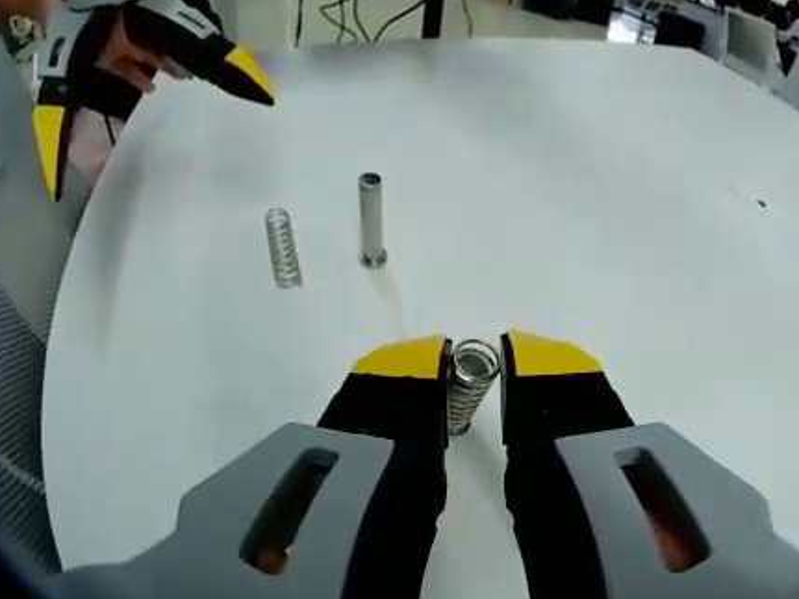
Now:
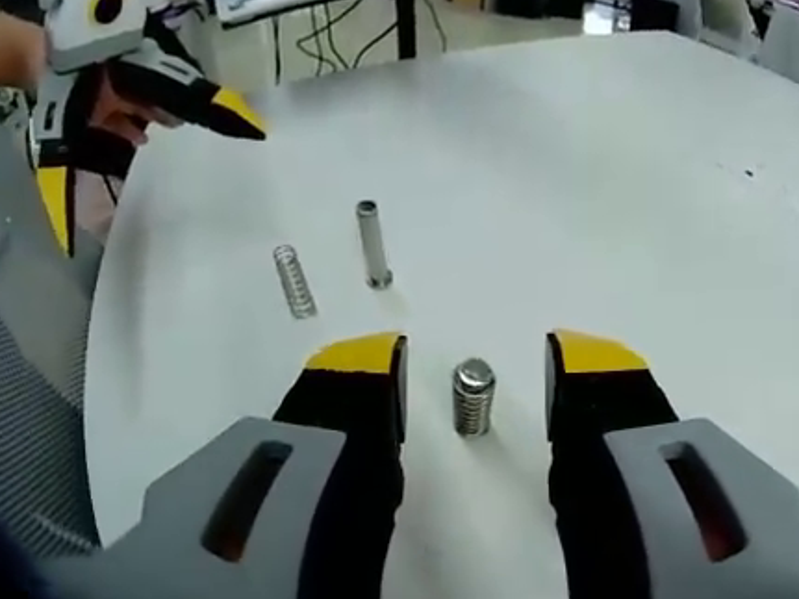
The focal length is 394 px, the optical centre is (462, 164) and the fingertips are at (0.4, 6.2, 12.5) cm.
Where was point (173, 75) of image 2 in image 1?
[189, 26]
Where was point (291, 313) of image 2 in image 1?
[275, 281]
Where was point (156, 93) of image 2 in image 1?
[169, 43]
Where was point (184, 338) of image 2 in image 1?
[161, 292]
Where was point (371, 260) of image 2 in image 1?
[367, 236]
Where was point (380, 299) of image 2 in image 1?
[372, 278]
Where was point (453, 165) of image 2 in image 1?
[463, 150]
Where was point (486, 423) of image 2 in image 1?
[468, 422]
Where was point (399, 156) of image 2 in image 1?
[409, 133]
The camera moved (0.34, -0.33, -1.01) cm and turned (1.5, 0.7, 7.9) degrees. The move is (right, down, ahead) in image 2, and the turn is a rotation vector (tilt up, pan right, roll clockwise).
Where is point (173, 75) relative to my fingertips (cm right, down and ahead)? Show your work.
Same point in image 1: (189, 26)
Lens distortion: too large to triangulate
Estimated depth ≈ 21.1 cm
Right of the camera ≈ -19.8 cm
Down from the camera ≈ -6.1 cm
Offset = (right, down, depth) − fingertips = (-19.8, -6.1, 21.1) − (0.4, 6.2, 12.5) = (-20.2, -12.3, 8.6) cm
Would closing now pinch that exact spot? no
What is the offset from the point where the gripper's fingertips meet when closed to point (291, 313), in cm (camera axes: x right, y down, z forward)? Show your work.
Same point in image 1: (275, 281)
Lens distortion: too large to triangulate
Estimated depth ≈ 20.5 cm
Right of the camera ≈ -10.1 cm
Down from the camera ≈ 8.8 cm
Offset = (right, down, depth) − fingertips = (-10.1, 8.8, 20.5) − (0.4, 6.2, 12.5) = (-10.5, 2.6, 8.0) cm
Would closing now pinch that exact spot? no
